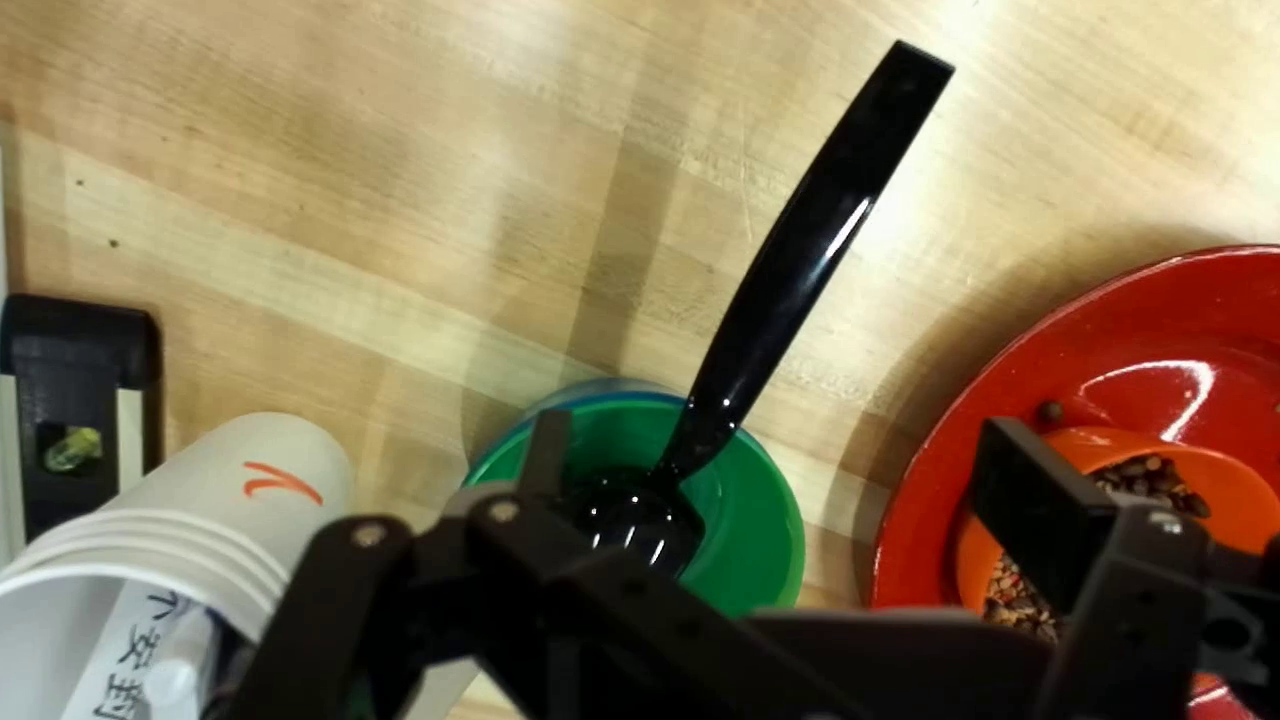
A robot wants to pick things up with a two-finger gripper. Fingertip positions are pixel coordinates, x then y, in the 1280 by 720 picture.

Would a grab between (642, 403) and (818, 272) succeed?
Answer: No

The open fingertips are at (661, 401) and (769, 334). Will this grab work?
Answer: No

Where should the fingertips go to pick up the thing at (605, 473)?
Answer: [[661, 327], [790, 357]]

